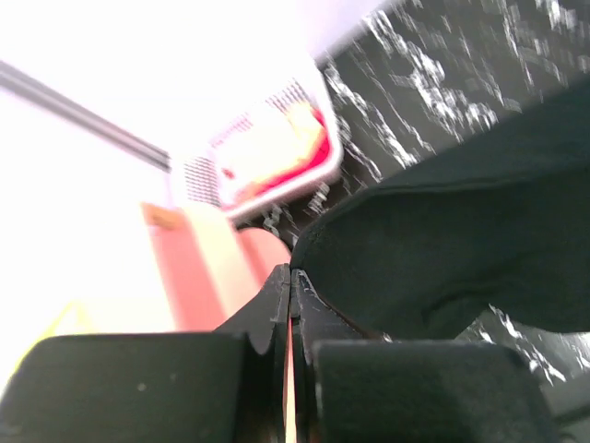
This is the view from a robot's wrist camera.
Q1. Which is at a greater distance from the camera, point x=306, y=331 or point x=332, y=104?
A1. point x=332, y=104

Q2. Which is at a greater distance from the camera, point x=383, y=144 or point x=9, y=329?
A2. point x=383, y=144

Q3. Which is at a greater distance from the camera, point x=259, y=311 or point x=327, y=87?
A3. point x=327, y=87

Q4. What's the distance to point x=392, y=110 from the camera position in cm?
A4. 67.2

